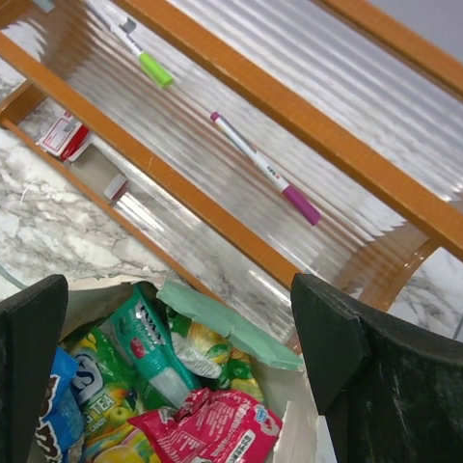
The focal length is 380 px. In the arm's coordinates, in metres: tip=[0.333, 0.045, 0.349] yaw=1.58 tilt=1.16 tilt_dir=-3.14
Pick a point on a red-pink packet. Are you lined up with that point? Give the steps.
Red-pink packet: at (224, 426)
Spot straight below the gripper: (180, 304)
Error right in the image ≈ 0.032 m
Error up in the image ≈ -0.084 m
Image right, in the arm's axes = (cos(yaw), sin(yaw)) = (cos(1.58), sin(1.58)) = (-0.009, 1.000)
Image up, in the arm's axes = (-sin(yaw), cos(yaw)) = (-1.000, -0.009)
Move = error right * image right + error up * image up = 0.032 * (-0.009, 1.000) + (-0.084) * (-1.000, -0.009) = (0.084, 0.033) m
New position = tip + move = (0.333, 0.045) + (0.084, 0.033) = (0.417, 0.078) m
Length of the move = sqrt(0.084^2 + 0.033^2) = 0.090 m
Lined up (within 0.02 m)? 0.090 >= 0.02, so no
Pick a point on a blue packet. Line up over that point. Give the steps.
Blue packet: at (58, 431)
Spot straight below the gripper: (180, 304)
Error right in the image ≈ -0.091 m
Error up in the image ≈ -0.087 m
Image right, in the arm's axes = (cos(yaw), sin(yaw)) = (cos(1.58), sin(1.58)) = (-0.009, 1.000)
Image up, in the arm's axes = (-sin(yaw), cos(yaw)) = (-1.000, -0.009)
Move = error right * image right + error up * image up = -0.091 * (-0.009, 1.000) + (-0.087) * (-1.000, -0.009) = (0.088, -0.090) m
New position = tip + move = (0.333, 0.045) + (0.088, -0.090) = (0.421, -0.045) m
Length of the move = sqrt(0.088^2 + (-0.090)^2) = 0.126 m
Lined up before moving (within 0.02 m)? 0.126 >= 0.02, so no
